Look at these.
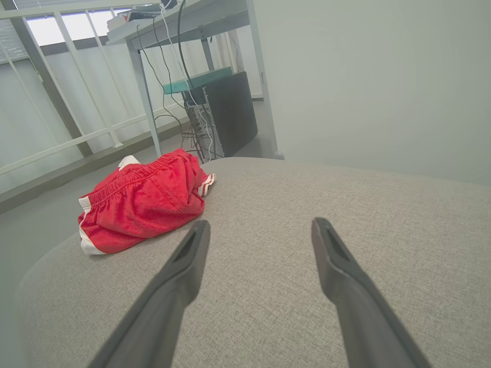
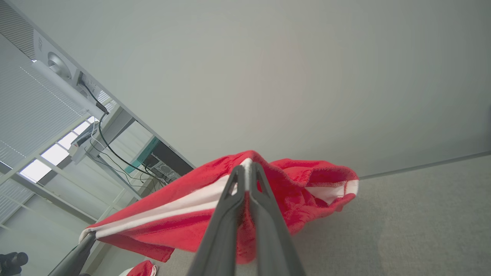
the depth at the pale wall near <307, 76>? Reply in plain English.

Relative to the camera, the pale wall near <307, 76> sits at a depth of 436 mm.

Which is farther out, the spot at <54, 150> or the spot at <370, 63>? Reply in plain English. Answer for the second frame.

When the spot at <54, 150> and the spot at <370, 63> are compared by camera distance, the farther is the spot at <54, 150>.

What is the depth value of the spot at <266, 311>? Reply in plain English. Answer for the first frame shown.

Looking through the camera, the spot at <266, 311> is about 220 mm away.

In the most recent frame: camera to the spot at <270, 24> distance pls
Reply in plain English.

Seen from the camera, the spot at <270, 24> lies at a depth of 372 mm.

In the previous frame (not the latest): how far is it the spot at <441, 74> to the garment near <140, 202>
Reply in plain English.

The actual distance between the spot at <441, 74> and the garment near <140, 202> is close to 599 mm.

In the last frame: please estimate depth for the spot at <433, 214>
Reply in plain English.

Relative to the camera, the spot at <433, 214> sits at a depth of 230 mm.

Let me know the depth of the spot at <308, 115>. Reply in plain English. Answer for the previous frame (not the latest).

From where the picture was taken, the spot at <308, 115> is about 738 mm away.

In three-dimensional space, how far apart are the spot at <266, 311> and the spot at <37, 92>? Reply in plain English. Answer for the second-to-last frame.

The segment joining the spot at <266, 311> and the spot at <37, 92> has a length of 2141 mm.

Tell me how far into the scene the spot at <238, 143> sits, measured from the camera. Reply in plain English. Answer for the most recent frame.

The range from the camera to the spot at <238, 143> is 674 mm.

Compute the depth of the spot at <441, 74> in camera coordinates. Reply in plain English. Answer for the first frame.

From where the picture was taken, the spot at <441, 74> is about 478 mm away.

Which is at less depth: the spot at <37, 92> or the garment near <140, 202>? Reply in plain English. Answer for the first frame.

Between the garment near <140, 202> and the spot at <37, 92>, the nearer to the camera turns out to be the garment near <140, 202>.

